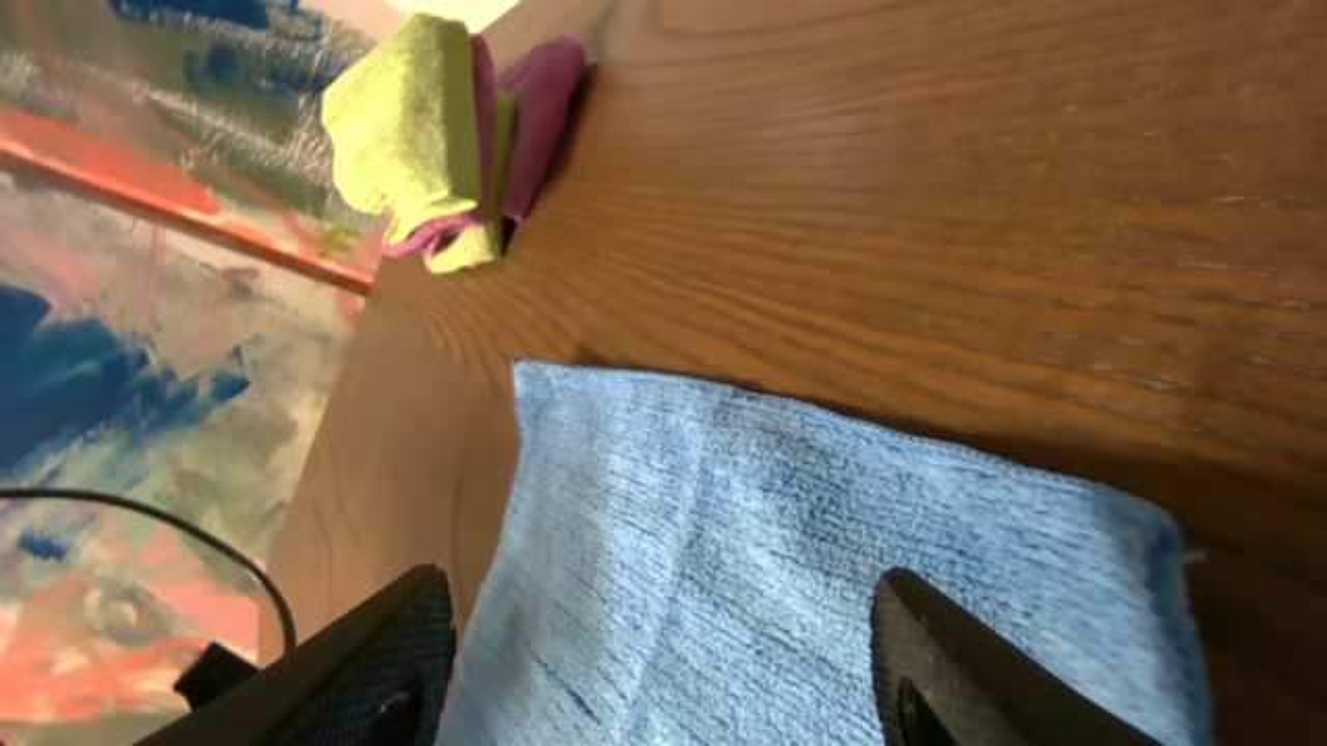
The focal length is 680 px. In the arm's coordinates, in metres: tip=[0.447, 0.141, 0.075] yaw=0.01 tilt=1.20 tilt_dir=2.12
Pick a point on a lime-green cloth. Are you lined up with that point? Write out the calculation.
Lime-green cloth: at (399, 104)
Spot straight below the gripper: (974, 655)
Offset right in the image ≈ -0.237 m
Offset up in the image ≈ 0.316 m
Image right, in the arm's axes = (cos(yaw), sin(yaw)) = (cos(0.01), sin(0.01)) = (1.000, 0.010)
Image up, in the arm's axes = (-sin(yaw), cos(yaw)) = (-0.010, 1.000)
Move = offset right * image right + offset up * image up = -0.237 * (1.000, 0.010) + 0.316 * (-0.010, 1.000) = (-0.240, 0.314) m
Goal = tip + move = (0.447, 0.141) + (-0.240, 0.314) = (0.207, 0.455) m
Distance to move = sqrt((-0.240)^2 + 0.314^2) = 0.395 m
Lined up (within 0.02 m)? 0.395 >= 0.02, so no
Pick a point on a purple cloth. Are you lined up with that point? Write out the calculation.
Purple cloth: at (542, 79)
Spot straight below the gripper: (974, 655)
Offset right in the image ≈ -0.203 m
Offset up in the image ≈ 0.364 m
Image right, in the arm's axes = (cos(yaw), sin(yaw)) = (cos(0.01), sin(0.01)) = (1.000, 0.010)
Image up, in the arm's axes = (-sin(yaw), cos(yaw)) = (-0.010, 1.000)
Move = offset right * image right + offset up * image up = -0.203 * (1.000, 0.010) + 0.364 * (-0.010, 1.000) = (-0.207, 0.362) m
Goal = tip + move = (0.447, 0.141) + (-0.207, 0.362) = (0.240, 0.503) m
Distance to move = sqrt((-0.207)^2 + 0.362^2) = 0.417 m
Lined up (within 0.02 m)? 0.417 >= 0.02, so no
